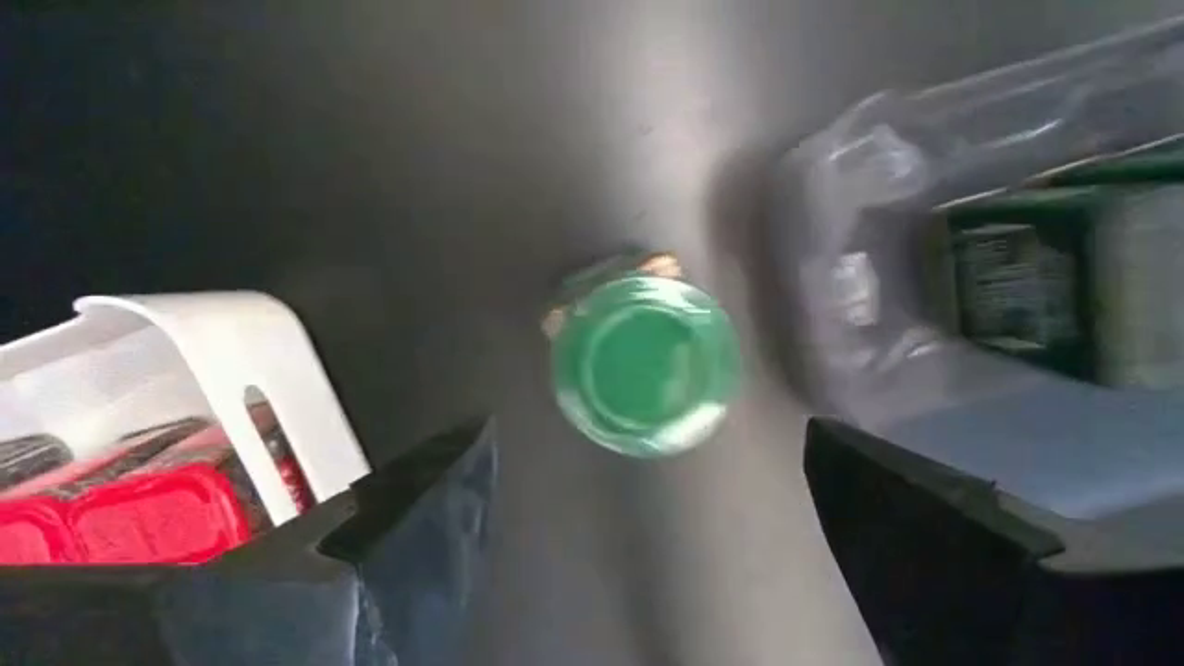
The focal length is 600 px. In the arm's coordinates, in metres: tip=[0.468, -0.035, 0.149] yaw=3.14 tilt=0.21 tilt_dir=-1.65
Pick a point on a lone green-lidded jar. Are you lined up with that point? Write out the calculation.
Lone green-lidded jar: at (646, 363)
Going straight down, the gripper lands at: (645, 409)
Offset right in the picture ~ 0.000 m
Offset up in the picture ~ 0.010 m
Picture right, in the arm's axes = (cos(yaw), sin(yaw)) = (cos(3.14), sin(3.14)) = (-1.000, 0.002)
Picture up, in the arm's axes = (-sin(yaw), cos(yaw)) = (-0.002, -1.000)
Move = offset right * picture right + offset up * picture up = 0.000 * (-1.000, 0.002) + 0.010 * (-0.002, -1.000) = (0.000, -0.010) m
New position = tip + move = (0.468, -0.035) + (0.000, -0.010) = (0.468, -0.045) m
Length of the move = sqrt(0.000**2 + (-0.010)**2) = 0.010 m
Lined up (within 0.02 m)? 0.010 < 0.02, so yes
